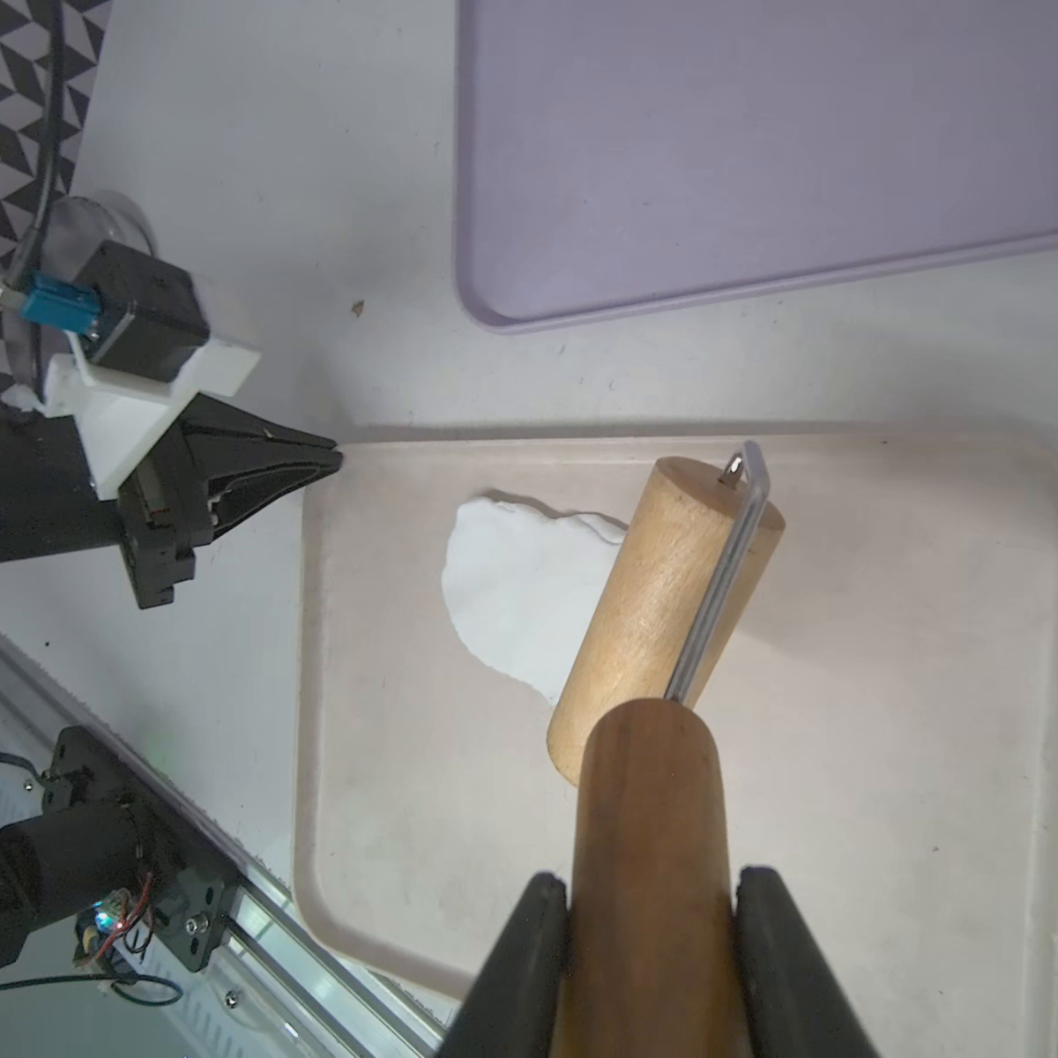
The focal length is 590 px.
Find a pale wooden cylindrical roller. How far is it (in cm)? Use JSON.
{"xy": [688, 509], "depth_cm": 14.9}
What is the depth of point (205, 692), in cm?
39.6
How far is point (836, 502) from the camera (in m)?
0.249
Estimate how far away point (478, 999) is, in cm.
6.5
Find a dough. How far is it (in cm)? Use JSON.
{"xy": [529, 563], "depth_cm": 29.9}
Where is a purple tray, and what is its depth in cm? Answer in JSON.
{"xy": [705, 148], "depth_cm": 27.3}
